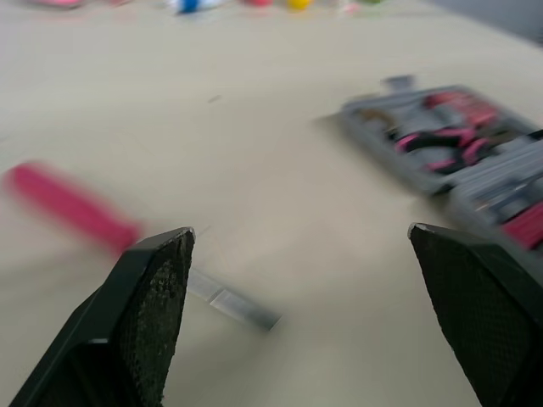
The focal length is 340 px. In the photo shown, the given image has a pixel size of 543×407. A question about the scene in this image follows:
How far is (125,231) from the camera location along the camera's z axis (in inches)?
6.81

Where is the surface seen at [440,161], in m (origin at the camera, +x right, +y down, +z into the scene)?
(0.132, -0.035, 0.265)

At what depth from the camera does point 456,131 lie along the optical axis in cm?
30.5

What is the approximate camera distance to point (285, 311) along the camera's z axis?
0.16 meters

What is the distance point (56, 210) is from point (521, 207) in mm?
305

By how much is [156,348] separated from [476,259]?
0.07 meters

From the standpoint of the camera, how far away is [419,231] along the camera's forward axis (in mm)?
99

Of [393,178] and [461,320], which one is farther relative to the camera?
[393,178]

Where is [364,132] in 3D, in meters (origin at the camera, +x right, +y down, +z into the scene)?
(0.075, -0.061, 0.280)

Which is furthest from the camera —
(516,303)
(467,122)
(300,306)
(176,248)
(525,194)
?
(467,122)

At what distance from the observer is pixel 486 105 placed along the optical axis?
36.0cm

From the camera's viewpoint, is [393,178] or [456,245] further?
[393,178]

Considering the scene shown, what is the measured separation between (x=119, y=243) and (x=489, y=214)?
23.4 cm

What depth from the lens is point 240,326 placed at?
153mm

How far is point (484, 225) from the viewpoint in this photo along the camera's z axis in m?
0.21

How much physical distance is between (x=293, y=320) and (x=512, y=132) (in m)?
0.31

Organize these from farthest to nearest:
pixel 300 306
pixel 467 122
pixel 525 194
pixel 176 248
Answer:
pixel 467 122, pixel 525 194, pixel 300 306, pixel 176 248

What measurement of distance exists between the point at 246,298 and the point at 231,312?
1.1 centimetres

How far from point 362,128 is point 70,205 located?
0.22m

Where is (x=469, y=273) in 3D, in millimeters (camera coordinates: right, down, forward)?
(43, 15, 73)

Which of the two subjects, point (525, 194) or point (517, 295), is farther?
point (525, 194)

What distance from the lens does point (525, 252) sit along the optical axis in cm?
19.7

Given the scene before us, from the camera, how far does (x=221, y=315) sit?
0.16m
